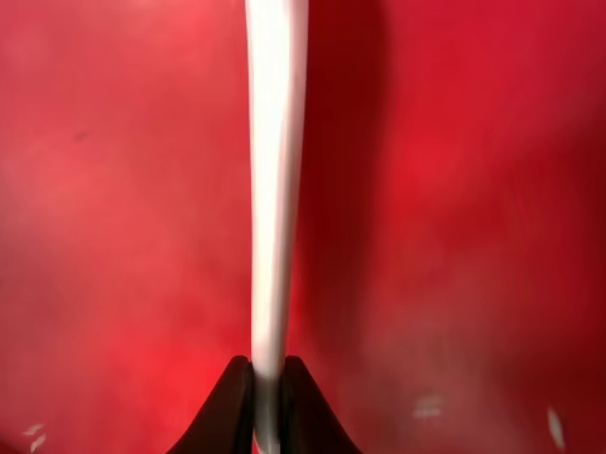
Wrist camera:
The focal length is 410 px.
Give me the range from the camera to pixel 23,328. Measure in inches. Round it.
5 inches

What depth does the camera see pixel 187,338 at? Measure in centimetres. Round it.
12 centimetres

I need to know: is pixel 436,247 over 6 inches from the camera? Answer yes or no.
no

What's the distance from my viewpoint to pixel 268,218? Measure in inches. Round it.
3 inches

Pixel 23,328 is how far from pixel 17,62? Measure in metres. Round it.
0.09 metres

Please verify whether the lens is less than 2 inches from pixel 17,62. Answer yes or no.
no

